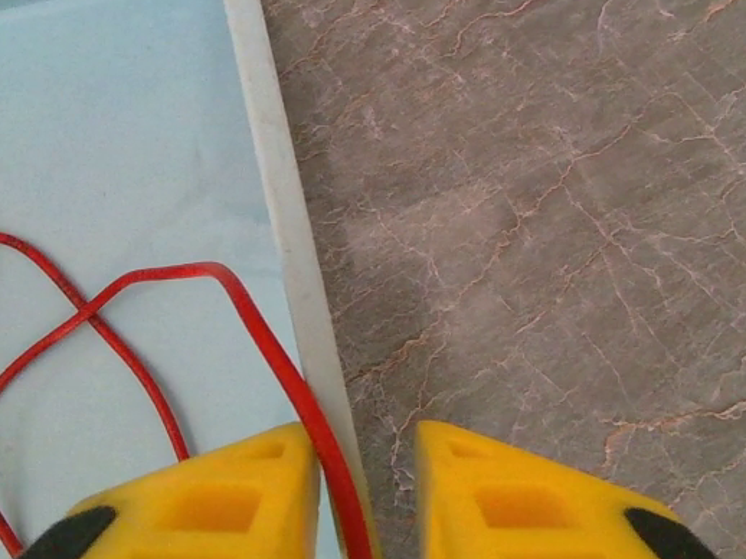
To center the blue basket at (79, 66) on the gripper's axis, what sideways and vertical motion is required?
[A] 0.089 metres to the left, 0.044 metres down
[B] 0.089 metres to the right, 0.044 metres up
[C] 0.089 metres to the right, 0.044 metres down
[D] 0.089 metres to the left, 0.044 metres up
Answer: [D]
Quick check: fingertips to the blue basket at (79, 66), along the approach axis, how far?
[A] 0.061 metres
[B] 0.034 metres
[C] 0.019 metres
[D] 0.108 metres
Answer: [D]
